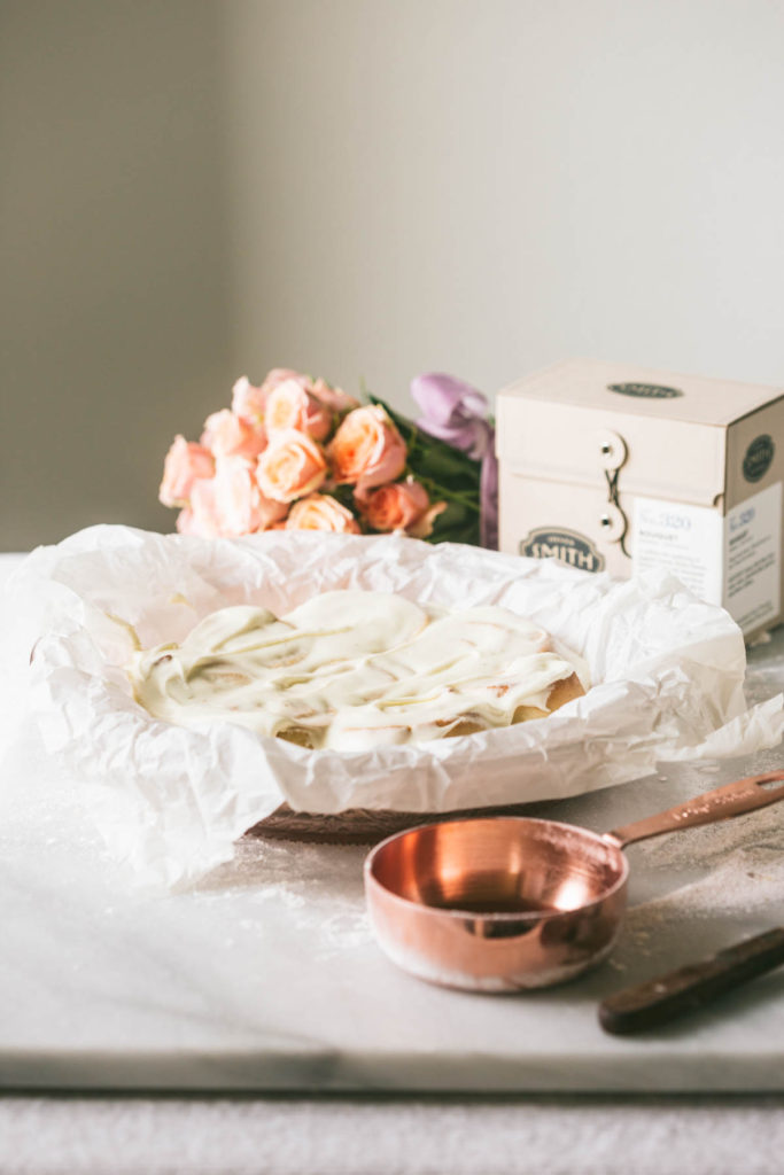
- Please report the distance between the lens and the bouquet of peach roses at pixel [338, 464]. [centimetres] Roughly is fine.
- Approx. 107 cm
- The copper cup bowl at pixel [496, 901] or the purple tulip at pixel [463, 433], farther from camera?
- The purple tulip
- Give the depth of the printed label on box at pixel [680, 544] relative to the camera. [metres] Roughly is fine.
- Approx. 0.97 m
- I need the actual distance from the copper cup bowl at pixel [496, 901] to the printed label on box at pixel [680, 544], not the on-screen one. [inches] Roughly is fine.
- Approx. 12 in
